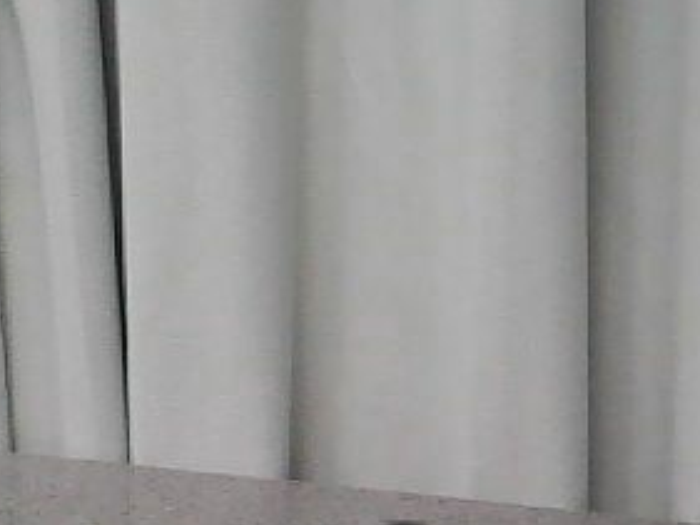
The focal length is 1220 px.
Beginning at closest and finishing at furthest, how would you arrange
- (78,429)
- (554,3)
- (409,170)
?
1. (554,3)
2. (409,170)
3. (78,429)

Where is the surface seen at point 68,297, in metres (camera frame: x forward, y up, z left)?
(0.698, -0.020, 0.160)

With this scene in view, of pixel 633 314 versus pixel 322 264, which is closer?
pixel 633 314

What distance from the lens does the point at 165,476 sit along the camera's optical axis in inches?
27.15

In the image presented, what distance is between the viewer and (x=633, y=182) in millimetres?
628

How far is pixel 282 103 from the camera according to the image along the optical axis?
662 millimetres

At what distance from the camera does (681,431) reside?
635 mm

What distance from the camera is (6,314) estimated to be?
0.728m

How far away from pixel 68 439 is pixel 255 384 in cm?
12.4

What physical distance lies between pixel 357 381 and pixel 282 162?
0.131 metres

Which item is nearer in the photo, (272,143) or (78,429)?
(272,143)

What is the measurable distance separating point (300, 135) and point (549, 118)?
14.1 centimetres

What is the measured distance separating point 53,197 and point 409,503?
0.859ft

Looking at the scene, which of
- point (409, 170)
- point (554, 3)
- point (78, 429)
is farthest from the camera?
point (78, 429)

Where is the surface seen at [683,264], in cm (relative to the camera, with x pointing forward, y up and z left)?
(62.2, -0.1, -17.1)

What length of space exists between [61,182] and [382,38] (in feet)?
0.642

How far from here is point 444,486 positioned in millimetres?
674

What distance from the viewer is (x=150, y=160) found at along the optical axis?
66.6 cm

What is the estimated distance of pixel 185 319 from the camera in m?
0.681

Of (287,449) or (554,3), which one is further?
(287,449)

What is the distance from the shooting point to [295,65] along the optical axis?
66.5 centimetres

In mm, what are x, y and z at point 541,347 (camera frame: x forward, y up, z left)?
(636, -44, -101)

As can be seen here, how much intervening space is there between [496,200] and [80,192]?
0.759ft
